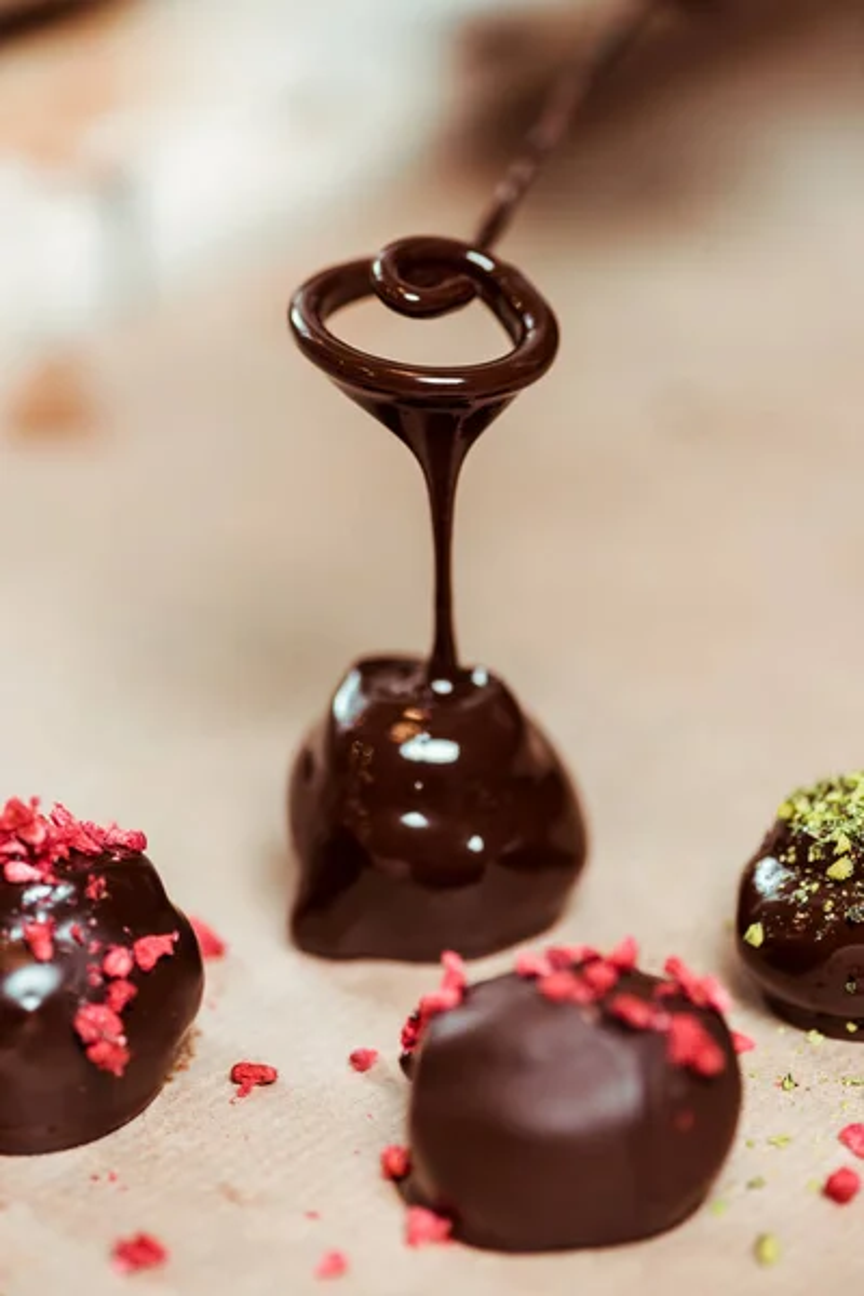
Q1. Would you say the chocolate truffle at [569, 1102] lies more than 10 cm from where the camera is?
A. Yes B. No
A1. A.

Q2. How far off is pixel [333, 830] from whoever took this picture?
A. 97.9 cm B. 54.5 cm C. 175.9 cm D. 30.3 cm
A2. D.

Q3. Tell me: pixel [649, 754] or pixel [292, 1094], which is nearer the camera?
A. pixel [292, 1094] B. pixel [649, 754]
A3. A.

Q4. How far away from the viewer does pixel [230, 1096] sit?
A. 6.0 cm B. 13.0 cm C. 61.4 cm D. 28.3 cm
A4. D.

